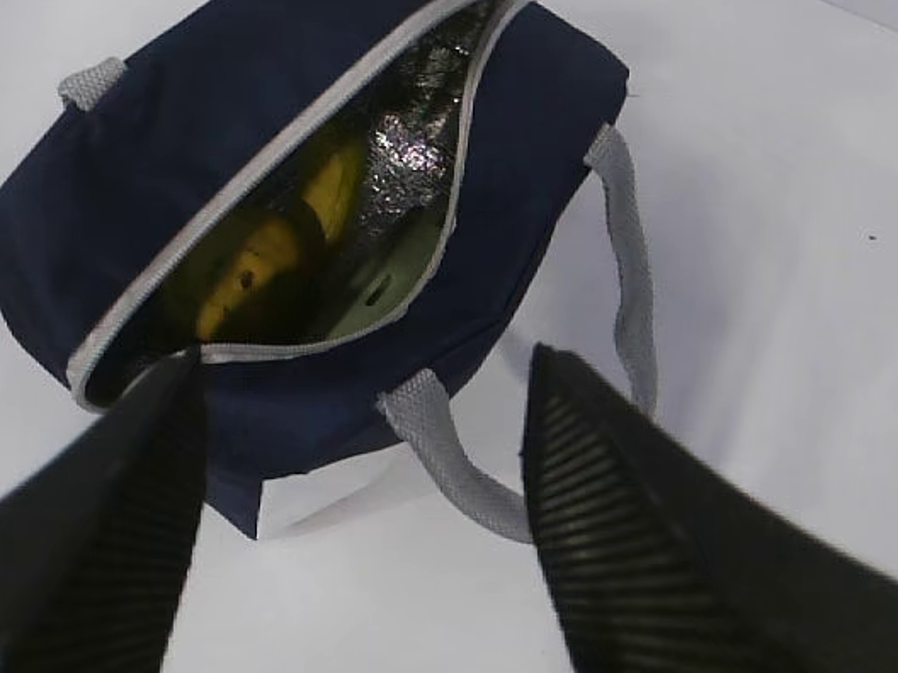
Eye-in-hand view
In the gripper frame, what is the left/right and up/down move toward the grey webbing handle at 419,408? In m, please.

Shift 0.018 m to the right and 0.078 m down.

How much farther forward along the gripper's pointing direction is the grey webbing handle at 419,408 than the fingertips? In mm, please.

Roughly 105 mm.

